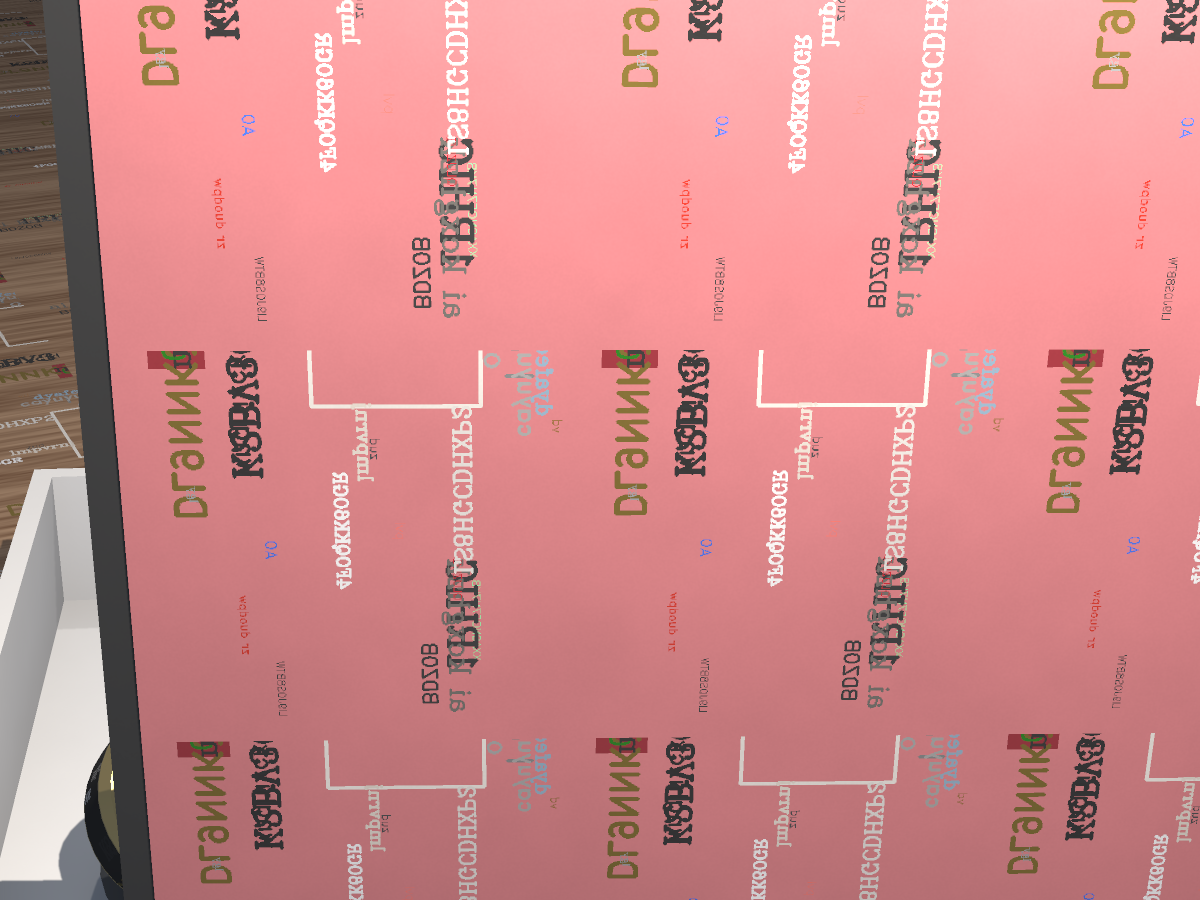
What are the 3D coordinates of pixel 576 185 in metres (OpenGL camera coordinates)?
(-0.006, 0.067, -0.549)

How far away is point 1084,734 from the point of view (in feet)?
2.039

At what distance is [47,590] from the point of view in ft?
3.577

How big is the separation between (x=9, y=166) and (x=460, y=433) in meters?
1.404

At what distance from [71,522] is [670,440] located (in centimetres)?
62.5

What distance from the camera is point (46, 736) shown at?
1023mm

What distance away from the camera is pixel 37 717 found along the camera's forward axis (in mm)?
1039

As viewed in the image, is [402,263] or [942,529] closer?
[402,263]

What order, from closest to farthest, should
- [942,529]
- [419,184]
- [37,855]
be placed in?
1. [419,184]
2. [942,529]
3. [37,855]

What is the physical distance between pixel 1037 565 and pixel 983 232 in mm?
99

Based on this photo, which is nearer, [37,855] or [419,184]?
[419,184]

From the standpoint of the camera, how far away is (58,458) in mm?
1320

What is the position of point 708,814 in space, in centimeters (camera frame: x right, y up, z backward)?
(3.1, -10.5, -62.7)

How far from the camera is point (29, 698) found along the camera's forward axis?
3.359ft

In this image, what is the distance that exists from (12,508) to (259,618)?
0.704 m

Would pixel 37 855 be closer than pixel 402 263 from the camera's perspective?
No

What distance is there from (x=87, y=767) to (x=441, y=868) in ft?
1.360

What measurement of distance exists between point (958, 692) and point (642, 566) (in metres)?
0.099

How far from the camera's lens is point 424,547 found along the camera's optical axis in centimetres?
58.9

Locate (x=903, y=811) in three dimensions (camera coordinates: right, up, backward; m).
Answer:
(0.088, -0.105, -0.630)

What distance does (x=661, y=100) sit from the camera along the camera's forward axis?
54.1 centimetres

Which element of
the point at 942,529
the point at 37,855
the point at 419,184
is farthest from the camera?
the point at 37,855

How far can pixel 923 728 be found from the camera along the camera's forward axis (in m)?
0.619
